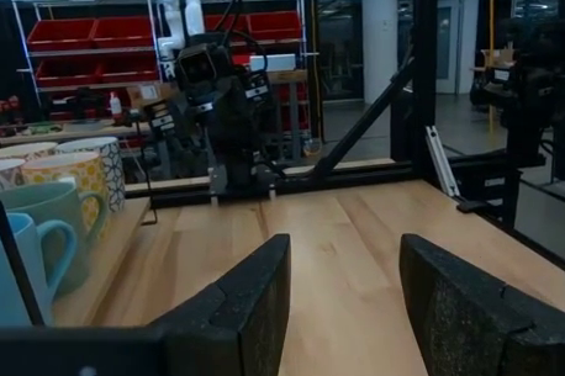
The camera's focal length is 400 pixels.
| the handle @ <48, 226> horizontal side vs hand | left |
| forward gripper travel left to the handle @ <48, 226> (cm) | 20.8 |
